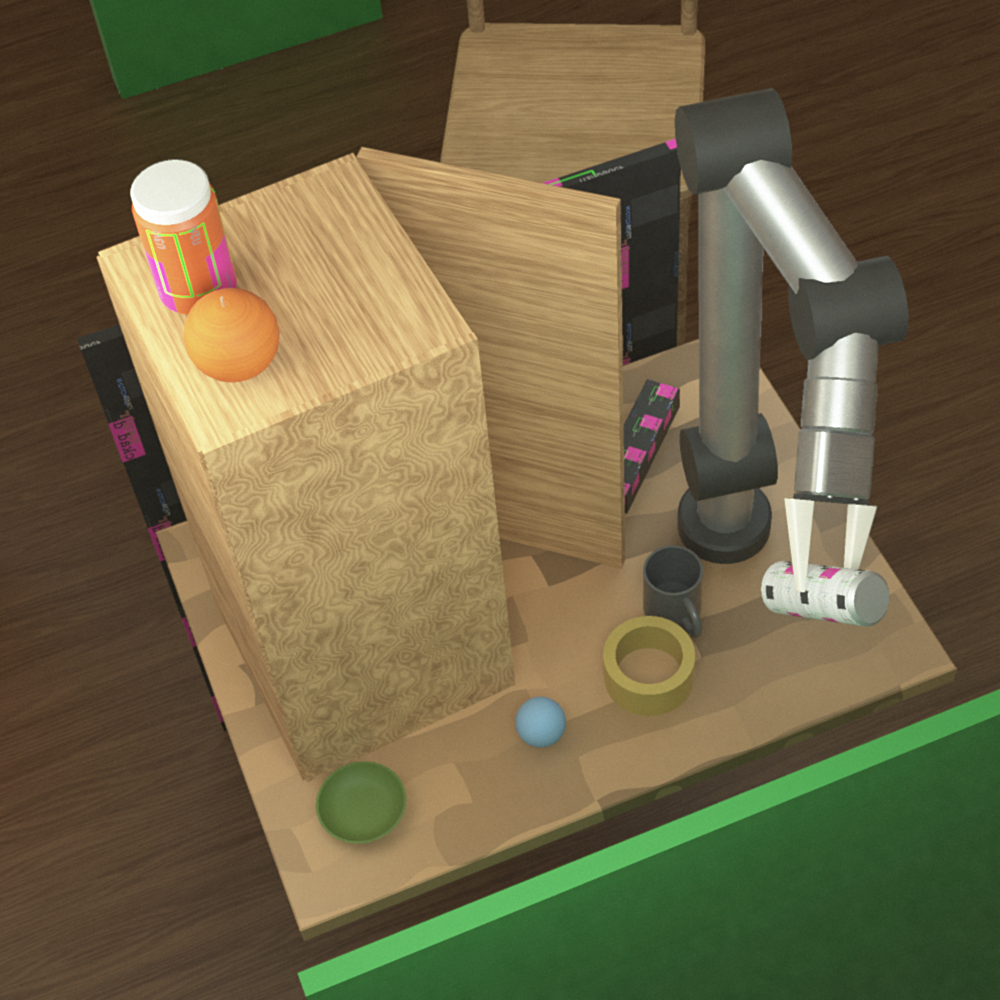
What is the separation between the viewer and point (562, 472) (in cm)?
208.6

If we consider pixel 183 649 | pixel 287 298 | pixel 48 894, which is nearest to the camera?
pixel 287 298

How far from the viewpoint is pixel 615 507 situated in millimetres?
2106

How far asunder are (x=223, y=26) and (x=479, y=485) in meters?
2.414

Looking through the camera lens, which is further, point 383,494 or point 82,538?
point 82,538

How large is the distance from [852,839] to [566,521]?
67.7 cm

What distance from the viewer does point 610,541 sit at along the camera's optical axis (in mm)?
2165

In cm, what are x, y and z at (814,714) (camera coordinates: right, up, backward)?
(35.3, -24.1, -207.5)

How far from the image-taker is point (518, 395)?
6.560 ft

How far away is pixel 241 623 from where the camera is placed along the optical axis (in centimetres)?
194.5

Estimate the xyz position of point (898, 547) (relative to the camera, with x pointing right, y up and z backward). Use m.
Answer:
(0.684, -0.082, -3.171)

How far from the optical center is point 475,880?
9.375ft

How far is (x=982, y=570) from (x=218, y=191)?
1716 millimetres

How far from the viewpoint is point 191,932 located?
2836 millimetres

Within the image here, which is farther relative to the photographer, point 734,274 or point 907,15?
point 907,15

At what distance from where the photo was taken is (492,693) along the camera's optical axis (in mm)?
2112

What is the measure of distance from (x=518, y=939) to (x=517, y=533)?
81.2 cm
